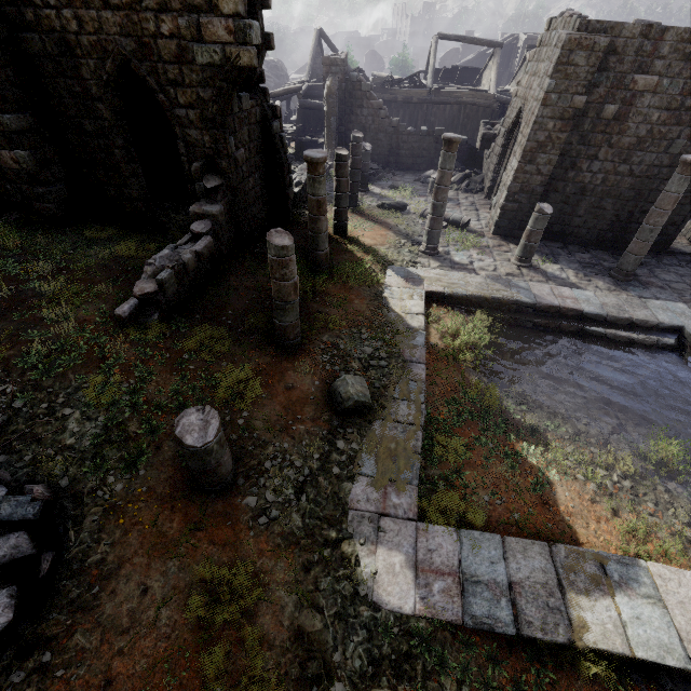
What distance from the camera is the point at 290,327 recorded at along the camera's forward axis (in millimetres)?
7559

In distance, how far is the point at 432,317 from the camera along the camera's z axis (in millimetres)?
10125

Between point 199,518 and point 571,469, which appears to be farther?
point 571,469

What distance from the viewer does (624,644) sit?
4.41m

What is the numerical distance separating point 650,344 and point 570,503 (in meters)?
6.86

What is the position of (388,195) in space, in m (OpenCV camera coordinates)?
(2.28, -7.98, 18.44)

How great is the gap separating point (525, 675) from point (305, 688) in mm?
2716

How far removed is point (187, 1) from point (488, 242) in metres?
12.1

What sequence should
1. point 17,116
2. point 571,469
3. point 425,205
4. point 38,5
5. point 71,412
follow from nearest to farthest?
point 71,412 → point 571,469 → point 38,5 → point 17,116 → point 425,205

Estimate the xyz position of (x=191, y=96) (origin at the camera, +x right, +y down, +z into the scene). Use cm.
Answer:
(-360, -582, 808)

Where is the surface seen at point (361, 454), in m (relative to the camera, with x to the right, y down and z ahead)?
(0.29, 2.02, 6.44)

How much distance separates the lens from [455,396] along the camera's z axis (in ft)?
26.2

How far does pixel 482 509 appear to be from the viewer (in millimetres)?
5992

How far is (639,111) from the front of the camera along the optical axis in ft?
38.4

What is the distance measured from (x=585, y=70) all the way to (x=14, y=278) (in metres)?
16.8

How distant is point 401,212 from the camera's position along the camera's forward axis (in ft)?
55.2

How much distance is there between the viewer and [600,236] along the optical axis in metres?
14.5

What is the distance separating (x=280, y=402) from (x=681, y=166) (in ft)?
43.8

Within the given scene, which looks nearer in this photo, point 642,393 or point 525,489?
point 525,489

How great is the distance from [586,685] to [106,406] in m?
7.83

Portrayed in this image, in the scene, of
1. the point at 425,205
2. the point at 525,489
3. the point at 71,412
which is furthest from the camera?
the point at 425,205

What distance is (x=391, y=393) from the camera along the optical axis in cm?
762

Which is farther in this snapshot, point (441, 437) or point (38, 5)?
point (38, 5)
